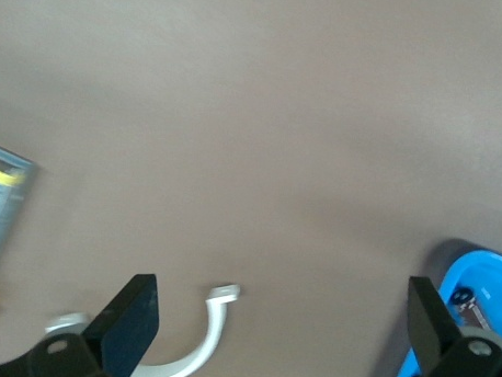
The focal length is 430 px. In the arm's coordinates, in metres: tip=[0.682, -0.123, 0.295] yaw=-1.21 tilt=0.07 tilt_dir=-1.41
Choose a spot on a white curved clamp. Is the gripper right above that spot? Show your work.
White curved clamp: at (146, 375)
Where the gripper would land: (281, 168)
Offset right in the image ≈ -0.158 m
Offset up in the image ≈ -0.228 m
Image right, in the arm's axes = (cos(yaw), sin(yaw)) = (cos(-1.21), sin(-1.21)) = (0.353, -0.936)
Image up, in the arm's axes = (-sin(yaw), cos(yaw)) = (0.936, 0.353)
Move = offset right × image right + offset up × image up = -0.158 × (0.353, -0.936) + (-0.228) × (0.936, 0.353) = (-0.269, 0.067) m
Goal = tip + move = (0.682, -0.123) + (-0.269, 0.067) = (0.413, -0.056) m
Distance to move = √((-0.269)² + 0.067²) = 0.277 m
Lined up (within 0.02 m)? 0.277 ≥ 0.02, so no
